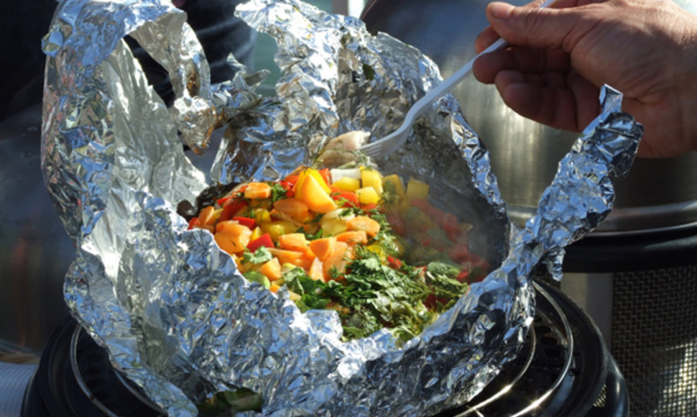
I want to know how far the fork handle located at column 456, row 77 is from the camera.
About 774 millimeters.
